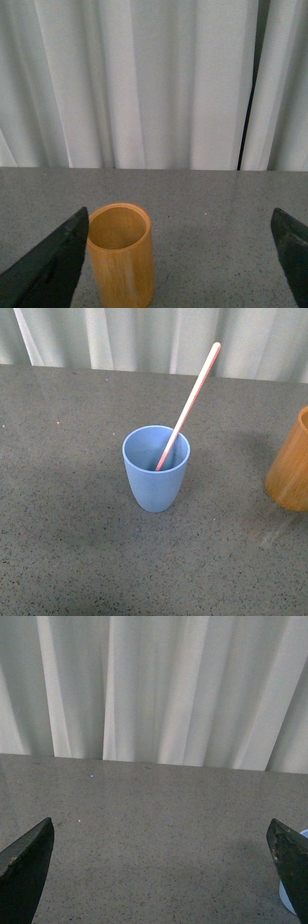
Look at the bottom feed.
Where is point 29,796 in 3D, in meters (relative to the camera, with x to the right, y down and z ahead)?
(-0.263, 0.055, 0.522)

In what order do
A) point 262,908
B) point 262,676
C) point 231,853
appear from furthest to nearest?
1. point 262,676
2. point 231,853
3. point 262,908

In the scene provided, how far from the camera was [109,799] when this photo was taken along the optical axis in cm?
53.3

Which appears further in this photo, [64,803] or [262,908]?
[64,803]

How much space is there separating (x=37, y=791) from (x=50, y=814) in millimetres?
90

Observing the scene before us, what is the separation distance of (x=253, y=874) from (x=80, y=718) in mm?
494

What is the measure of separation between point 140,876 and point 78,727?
403 mm

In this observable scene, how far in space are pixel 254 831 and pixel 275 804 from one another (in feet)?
0.373

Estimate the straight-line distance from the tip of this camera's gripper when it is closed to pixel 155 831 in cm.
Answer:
37.2

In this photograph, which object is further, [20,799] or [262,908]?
[20,799]

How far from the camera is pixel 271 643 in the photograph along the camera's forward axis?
52.0 centimetres

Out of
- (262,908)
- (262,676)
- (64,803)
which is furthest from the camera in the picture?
(262,676)

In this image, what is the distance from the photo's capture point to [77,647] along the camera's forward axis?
54.0cm

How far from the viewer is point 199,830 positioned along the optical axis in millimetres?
474

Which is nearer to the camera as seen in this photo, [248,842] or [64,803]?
[248,842]

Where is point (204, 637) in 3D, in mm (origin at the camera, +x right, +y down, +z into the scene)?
(97, -254, 500)

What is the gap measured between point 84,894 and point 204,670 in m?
0.473

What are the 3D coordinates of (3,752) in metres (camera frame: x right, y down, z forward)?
(-0.413, -0.047, 0.671)

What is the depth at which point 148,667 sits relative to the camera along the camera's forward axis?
556 millimetres

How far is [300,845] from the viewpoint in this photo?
8.5 cm

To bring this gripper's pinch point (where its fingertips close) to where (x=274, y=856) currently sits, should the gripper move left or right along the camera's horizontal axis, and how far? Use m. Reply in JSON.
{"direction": "right", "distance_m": 0.044}

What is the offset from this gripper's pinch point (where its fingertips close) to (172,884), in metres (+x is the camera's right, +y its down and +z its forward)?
(0.025, 0.144, 0.272)

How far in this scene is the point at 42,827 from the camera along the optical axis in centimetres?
8.6

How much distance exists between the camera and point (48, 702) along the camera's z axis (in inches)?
22.84

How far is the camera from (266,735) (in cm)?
61.4

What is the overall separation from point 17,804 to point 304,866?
0.526 meters

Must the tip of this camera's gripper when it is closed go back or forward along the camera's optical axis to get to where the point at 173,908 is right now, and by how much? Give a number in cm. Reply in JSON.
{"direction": "forward", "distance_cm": 24.0}
